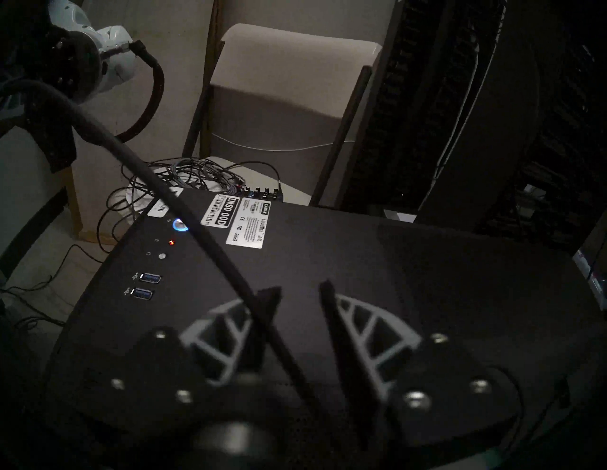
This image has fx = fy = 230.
Q1. Check whether pixel (429, 333) lies at a greater depth than pixel (487, 172).
a) Yes
b) No
A1. b)

Q2. Please estimate how far pixel (429, 333) lies from pixel (431, 281).
a) 6 centimetres
b) 22 centimetres
c) 11 centimetres
A2. a)

Q3. Compare the depth of pixel (290, 380) and pixel (431, 281). Which is farther?
a) pixel (290, 380)
b) pixel (431, 281)
A3. b)

Q4. Pixel (258, 416) to pixel (456, 313), how far?
a) 8 centimetres
b) 4 centimetres
c) 18 centimetres
A4. c)

Q5. which is nearer, pixel (258, 416) or pixel (456, 313)
a) pixel (456, 313)
b) pixel (258, 416)
A5. b)

Q6. Compute the depth of pixel (138, 286) in camera coordinates.
a) 15 centimetres
b) 22 centimetres
c) 10 centimetres
A6. a)

Q7. Estimate the real-world distance between pixel (290, 380) and pixel (138, 286).
a) 7 centimetres
b) 4 centimetres
c) 12 centimetres
A7. c)

